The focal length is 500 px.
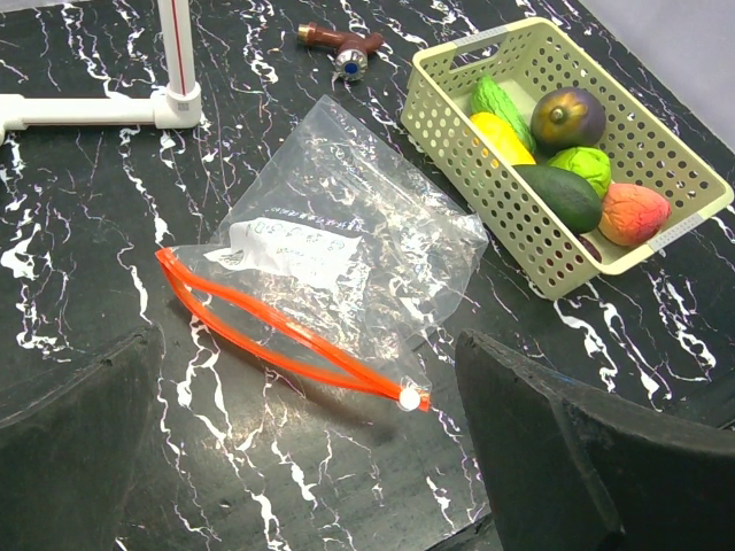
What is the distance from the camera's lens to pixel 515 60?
0.636 meters

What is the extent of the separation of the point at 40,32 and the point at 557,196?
1.951 ft

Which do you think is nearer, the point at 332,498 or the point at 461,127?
the point at 332,498

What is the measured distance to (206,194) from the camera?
0.485 meters

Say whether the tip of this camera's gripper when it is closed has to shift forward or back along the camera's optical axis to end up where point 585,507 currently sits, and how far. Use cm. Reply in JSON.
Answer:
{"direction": "back", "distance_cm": 6.4}

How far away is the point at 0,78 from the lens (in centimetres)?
49.4

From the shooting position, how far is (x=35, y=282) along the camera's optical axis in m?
0.400

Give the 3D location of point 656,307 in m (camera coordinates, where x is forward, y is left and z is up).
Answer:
(0.547, -0.298, -0.033)

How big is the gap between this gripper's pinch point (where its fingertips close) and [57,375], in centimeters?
6.9

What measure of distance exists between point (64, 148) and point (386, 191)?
331mm

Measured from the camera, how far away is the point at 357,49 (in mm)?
583

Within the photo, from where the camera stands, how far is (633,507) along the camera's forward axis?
0.237 feet

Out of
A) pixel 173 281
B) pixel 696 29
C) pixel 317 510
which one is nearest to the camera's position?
pixel 317 510

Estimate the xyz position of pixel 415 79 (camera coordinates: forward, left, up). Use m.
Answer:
(0.536, -0.049, 0.207)

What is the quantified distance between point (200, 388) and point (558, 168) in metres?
0.383

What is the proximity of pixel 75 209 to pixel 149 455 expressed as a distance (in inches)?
9.55

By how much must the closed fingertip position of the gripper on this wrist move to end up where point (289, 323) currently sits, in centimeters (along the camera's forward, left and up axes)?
(19.6, 3.6, -1.4)

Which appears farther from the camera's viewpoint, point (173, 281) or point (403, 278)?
point (403, 278)

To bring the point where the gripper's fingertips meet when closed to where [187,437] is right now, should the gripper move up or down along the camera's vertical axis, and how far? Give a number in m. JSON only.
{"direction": "down", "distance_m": 0.108}

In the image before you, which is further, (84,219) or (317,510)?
(84,219)

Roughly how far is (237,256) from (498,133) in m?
0.304

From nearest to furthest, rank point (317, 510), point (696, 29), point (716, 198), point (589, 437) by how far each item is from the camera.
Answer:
point (589, 437) < point (317, 510) < point (716, 198) < point (696, 29)

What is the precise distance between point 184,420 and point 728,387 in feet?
1.688

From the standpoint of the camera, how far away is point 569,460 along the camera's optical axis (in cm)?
8.9

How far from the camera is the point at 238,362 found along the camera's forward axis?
412mm

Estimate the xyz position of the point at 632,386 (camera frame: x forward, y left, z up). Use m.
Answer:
(0.493, -0.248, -0.105)

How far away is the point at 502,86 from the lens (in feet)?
2.155
